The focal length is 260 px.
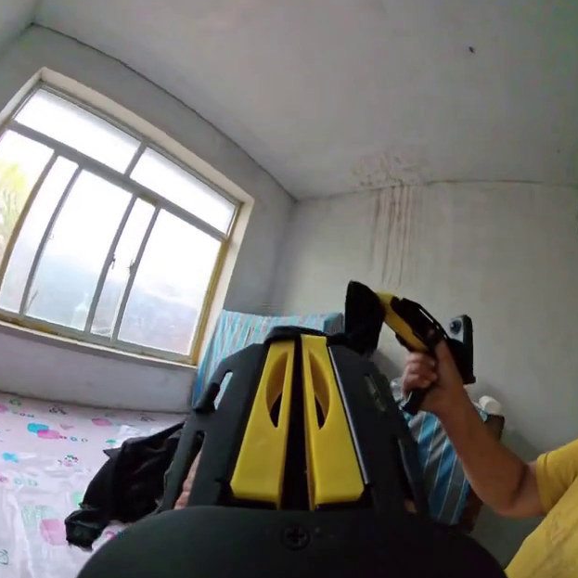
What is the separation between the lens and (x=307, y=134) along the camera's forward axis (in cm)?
247.7

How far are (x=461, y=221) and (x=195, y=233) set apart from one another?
2.732 meters

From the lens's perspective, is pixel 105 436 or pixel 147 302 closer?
pixel 105 436

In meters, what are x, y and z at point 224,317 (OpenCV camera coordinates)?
(-0.618, 0.266, 2.462)

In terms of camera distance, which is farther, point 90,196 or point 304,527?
point 90,196

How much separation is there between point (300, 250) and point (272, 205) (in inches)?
26.81

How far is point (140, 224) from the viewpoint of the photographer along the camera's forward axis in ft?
7.415

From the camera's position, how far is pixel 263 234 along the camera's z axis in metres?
3.186

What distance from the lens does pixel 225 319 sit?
2442 millimetres

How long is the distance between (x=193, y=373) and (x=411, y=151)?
3.091m

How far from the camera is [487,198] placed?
214.6cm

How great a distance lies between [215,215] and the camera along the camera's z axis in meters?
2.946

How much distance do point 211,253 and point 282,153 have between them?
1.399m

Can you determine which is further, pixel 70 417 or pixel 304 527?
pixel 70 417

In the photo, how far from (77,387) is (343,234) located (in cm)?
301.4

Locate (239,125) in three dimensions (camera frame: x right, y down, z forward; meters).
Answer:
(-0.508, -1.768, 2.530)

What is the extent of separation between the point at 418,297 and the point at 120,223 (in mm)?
2792

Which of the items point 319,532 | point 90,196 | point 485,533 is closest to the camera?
point 319,532

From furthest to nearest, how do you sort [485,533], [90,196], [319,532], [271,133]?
[271,133] > [90,196] > [485,533] > [319,532]

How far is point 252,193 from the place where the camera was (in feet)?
10.012

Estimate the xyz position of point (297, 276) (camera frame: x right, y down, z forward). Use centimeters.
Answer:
(9.9, -14.6, 312.5)

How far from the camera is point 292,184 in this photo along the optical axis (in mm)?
3337

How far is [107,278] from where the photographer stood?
2.009m
